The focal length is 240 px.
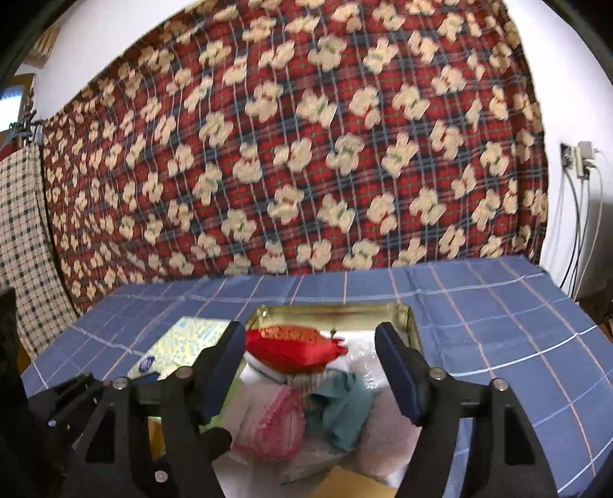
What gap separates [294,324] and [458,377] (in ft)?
0.720

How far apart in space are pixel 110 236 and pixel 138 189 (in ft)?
0.710

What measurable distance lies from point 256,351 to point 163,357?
0.135 metres

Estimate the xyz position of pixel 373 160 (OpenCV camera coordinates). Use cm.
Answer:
(12.0, -19.3, 40.0)

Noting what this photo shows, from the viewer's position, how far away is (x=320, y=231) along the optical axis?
0.471 metres

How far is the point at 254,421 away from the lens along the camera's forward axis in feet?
0.407

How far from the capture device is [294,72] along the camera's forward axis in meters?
0.322

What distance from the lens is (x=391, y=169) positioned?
40.2 centimetres

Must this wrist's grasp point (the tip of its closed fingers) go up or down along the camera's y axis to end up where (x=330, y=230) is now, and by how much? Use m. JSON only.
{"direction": "up", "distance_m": 0.103}

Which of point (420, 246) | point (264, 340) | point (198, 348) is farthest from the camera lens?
point (420, 246)

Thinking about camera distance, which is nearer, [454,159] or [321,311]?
[321,311]

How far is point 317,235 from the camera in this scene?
476mm

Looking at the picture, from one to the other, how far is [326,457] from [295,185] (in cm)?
41.8

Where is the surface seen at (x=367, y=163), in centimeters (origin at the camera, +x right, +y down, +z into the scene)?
(10.8, -18.8, 40.3)

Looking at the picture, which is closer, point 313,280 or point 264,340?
point 264,340

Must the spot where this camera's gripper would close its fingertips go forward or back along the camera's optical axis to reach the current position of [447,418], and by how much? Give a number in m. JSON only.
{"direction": "back", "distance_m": 0.079}

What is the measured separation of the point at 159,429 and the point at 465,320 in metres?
0.387

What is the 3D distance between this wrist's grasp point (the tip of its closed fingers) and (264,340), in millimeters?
67

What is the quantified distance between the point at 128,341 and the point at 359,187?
532mm

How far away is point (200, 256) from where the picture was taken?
0.516 meters

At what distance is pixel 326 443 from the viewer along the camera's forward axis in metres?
0.131

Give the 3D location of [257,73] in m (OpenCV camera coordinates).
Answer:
(-0.098, -0.357, 0.327)

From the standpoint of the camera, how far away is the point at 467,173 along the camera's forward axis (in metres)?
0.367

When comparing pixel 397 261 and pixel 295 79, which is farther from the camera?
pixel 397 261

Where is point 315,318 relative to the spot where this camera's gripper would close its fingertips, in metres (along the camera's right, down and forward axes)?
(0.006, 0.036, 0.175)

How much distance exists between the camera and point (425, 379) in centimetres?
7.1

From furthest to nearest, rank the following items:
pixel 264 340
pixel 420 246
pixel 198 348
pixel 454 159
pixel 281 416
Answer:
pixel 420 246 → pixel 454 159 → pixel 198 348 → pixel 264 340 → pixel 281 416
